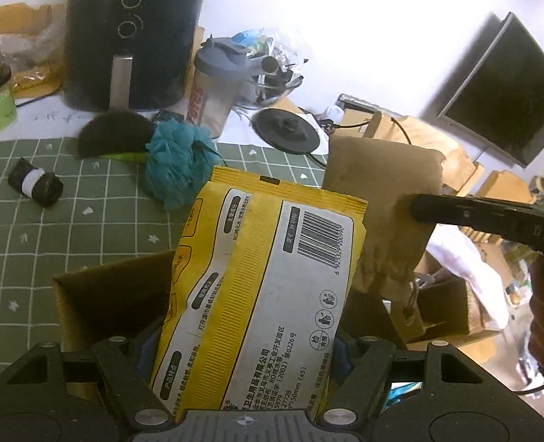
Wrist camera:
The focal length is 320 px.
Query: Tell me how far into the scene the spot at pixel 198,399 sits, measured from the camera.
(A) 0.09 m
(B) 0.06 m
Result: (A) 0.09 m
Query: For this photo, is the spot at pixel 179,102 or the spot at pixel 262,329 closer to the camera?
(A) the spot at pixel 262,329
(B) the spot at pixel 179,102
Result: (A) the spot at pixel 262,329
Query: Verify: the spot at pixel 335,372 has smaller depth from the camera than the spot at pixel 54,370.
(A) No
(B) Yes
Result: (A) No
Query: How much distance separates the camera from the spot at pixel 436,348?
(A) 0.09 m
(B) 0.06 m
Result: (A) 0.09 m
